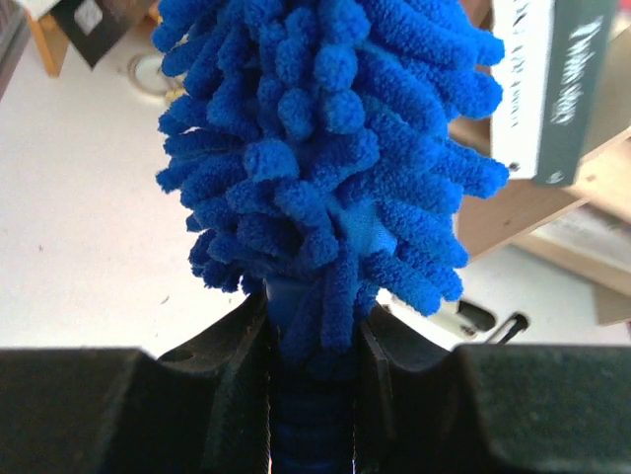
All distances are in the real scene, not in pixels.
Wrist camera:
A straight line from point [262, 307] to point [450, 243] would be 2.1 in long.
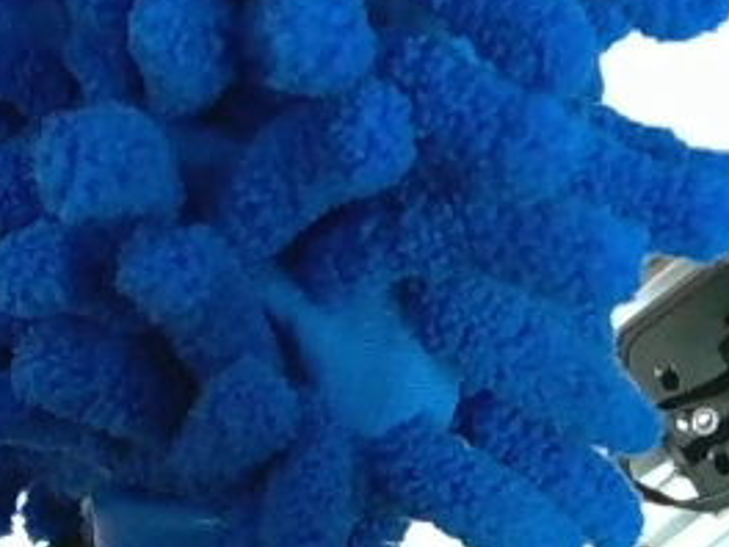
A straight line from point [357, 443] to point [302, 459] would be 0.2 in long.
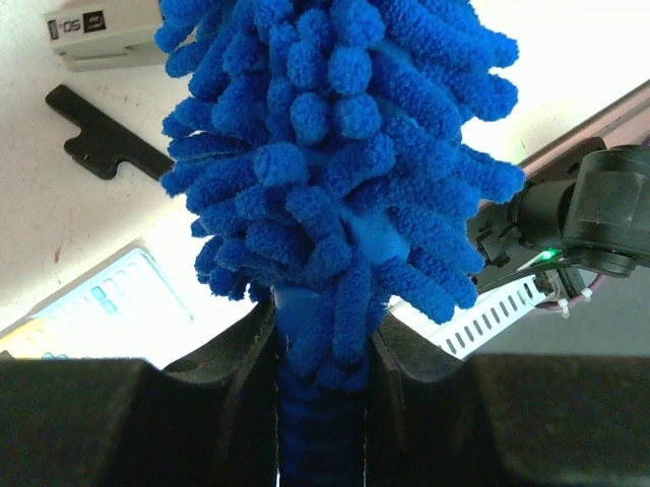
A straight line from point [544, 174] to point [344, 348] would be 14.5 in long.
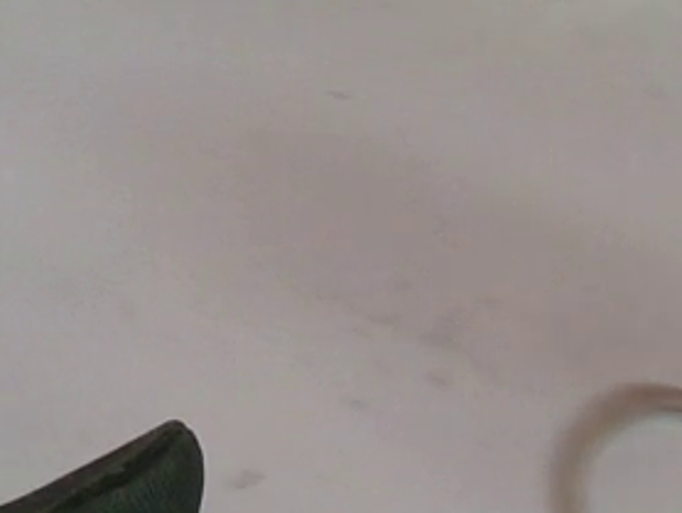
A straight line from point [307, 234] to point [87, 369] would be 4.1 in long.
